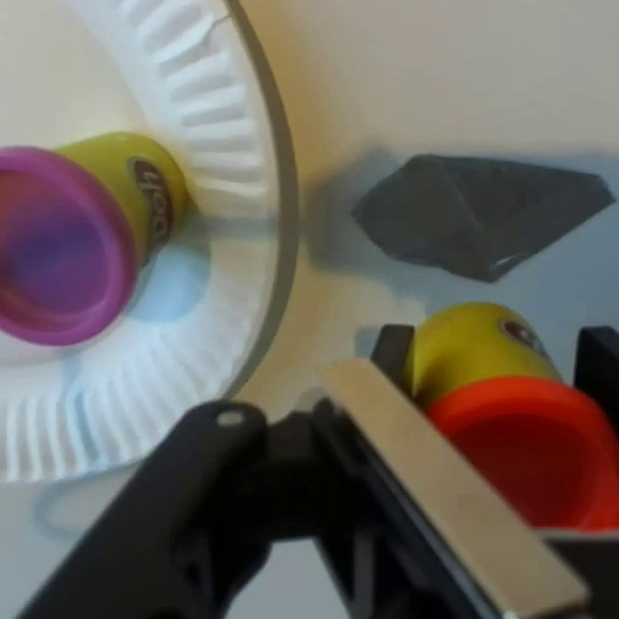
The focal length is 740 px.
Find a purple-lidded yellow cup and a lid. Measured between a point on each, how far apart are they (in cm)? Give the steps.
Purple-lidded yellow cup: at (59, 217), depth ≈ 18.0 cm
Lid: at (533, 433), depth ≈ 13.0 cm
Difference in the image plane ≈ 11.2 cm
Depth difference = 18.0 − 13.0 = 5.0 cm
Straight-line distance = √(difference in the image plane² + depth difference²) = √(11.2² + 5.0²) = 12.3 cm
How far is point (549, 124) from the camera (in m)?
0.210
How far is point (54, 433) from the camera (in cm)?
26.3
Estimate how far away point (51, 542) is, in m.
0.304
